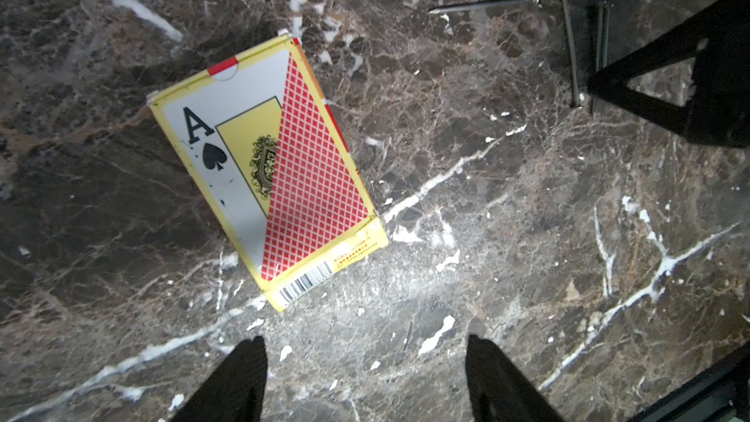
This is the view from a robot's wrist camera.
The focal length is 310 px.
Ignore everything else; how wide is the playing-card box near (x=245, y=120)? 2.5 in
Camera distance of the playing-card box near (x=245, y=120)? 5.3 in
